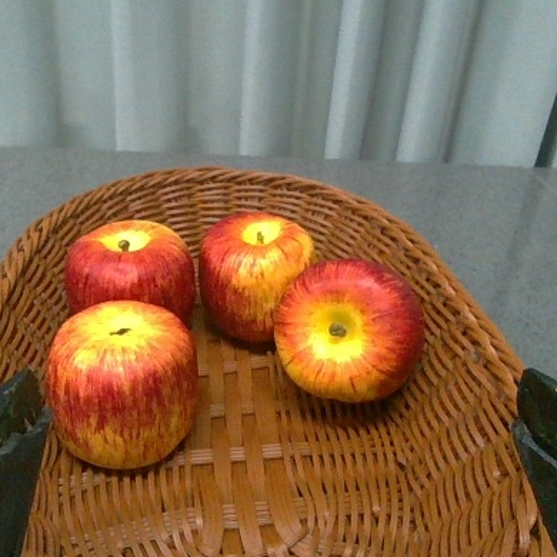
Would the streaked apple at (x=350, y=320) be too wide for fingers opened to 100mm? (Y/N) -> N
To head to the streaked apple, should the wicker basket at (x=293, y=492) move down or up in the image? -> up
